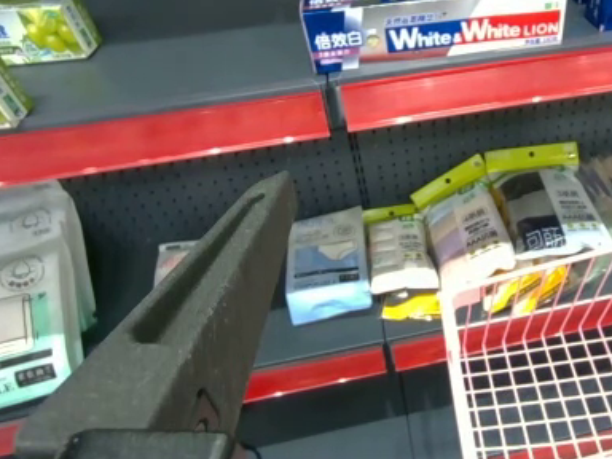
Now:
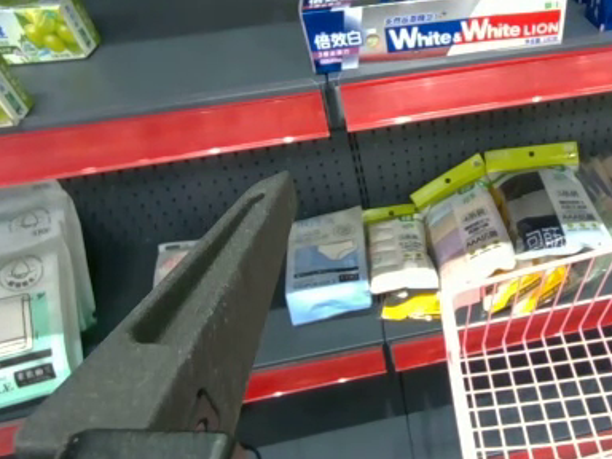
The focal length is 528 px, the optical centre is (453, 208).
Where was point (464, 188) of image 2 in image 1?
[464, 188]
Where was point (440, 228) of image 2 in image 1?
[440, 228]
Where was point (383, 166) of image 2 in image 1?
[383, 166]
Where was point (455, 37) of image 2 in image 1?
[455, 37]
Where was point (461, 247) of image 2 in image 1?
[461, 247]
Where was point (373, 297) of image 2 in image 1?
[374, 297]
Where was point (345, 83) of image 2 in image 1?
[345, 83]
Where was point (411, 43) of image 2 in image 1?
[412, 44]
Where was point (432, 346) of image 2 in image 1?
[432, 346]
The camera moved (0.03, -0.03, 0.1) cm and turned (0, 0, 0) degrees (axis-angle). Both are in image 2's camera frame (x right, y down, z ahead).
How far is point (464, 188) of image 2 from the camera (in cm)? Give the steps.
Same point in image 1: (464, 188)
Lens distortion: small
With the camera's turn undone = (464, 188) rotated by (0, 0, 0) degrees = (464, 188)
Disparity in x = 464 - 464 = 0 px, too small to triangulate
Estimated depth ≈ 88.1 cm
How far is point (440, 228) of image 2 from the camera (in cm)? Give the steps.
Same point in image 1: (440, 228)
Lens distortion: small
With the camera's turn undone = (440, 228) rotated by (0, 0, 0) degrees = (440, 228)
Disparity in x = 440 - 440 = 0 px, too small to triangulate
Estimated depth ≈ 85.7 cm
